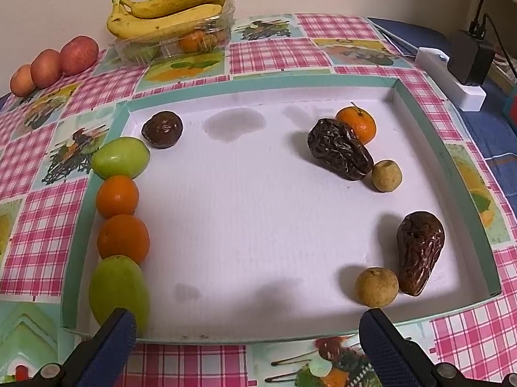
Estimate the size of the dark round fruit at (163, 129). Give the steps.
True size ≈ 3.4 cm
Edges: (149, 144), (178, 115)
Size in pixels = √((178 - 149)² + (144 - 115)²) = 41 px
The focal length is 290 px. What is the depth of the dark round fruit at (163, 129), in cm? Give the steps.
Distance from the camera = focal length × true size / size in pixels = 290 × 3.4 / 41 = 24.0 cm
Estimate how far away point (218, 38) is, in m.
0.319
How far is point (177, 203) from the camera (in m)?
0.210
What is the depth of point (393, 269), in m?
0.166
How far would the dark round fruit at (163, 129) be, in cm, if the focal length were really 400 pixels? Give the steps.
Distance from the camera = focal length × true size / size in pixels = 400 × 3.4 / 41 = 33.2 cm
